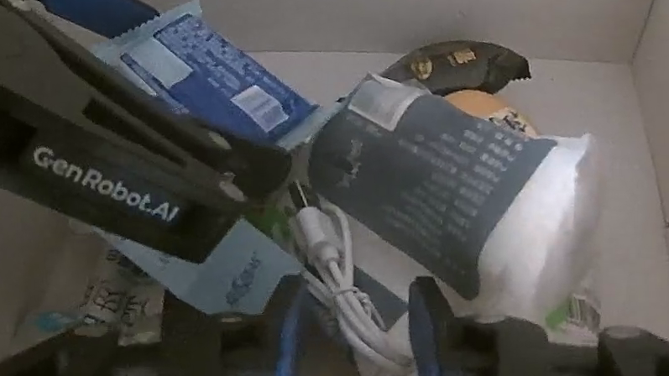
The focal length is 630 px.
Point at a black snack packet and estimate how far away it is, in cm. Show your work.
Position in the image: (446, 66)
Opposite edges: (385, 70), (528, 65)
Size in pixels = √((528 - 385)² + (70 - 65)²) = 143 px
True size ≈ 6.1 cm
Distance from the camera = focal length × true size / size in pixels = 630 × 6.1 / 143 = 26.9 cm
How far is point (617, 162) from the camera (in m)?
0.270
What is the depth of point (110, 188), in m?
0.112
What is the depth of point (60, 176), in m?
0.104
